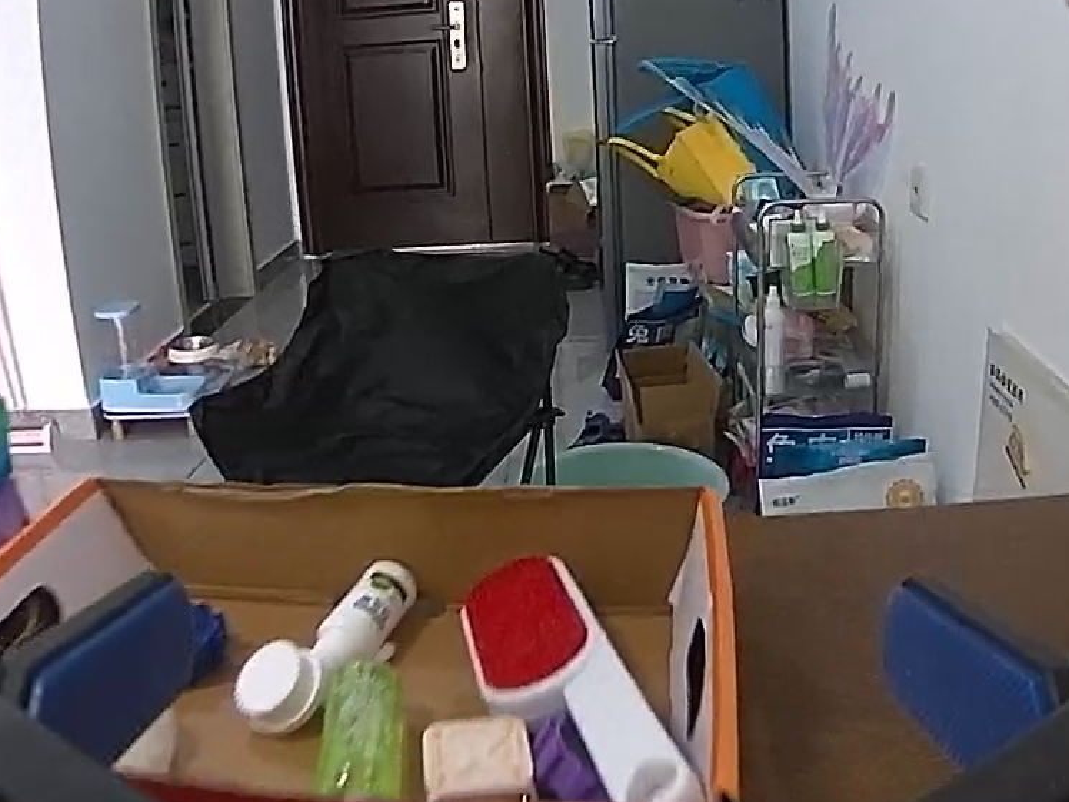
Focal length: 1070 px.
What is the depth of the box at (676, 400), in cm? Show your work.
Actual size ≈ 20.1 cm
Opposite edges: (626, 400), (719, 400)
Size in pixels = 719 - 626 = 93 px
Depth = focal length * actual size / size in pixels = 1070 * 20.1 / 93 = 231.3 cm
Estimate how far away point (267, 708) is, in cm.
41.8
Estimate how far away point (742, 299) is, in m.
2.265
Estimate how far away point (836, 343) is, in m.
2.015
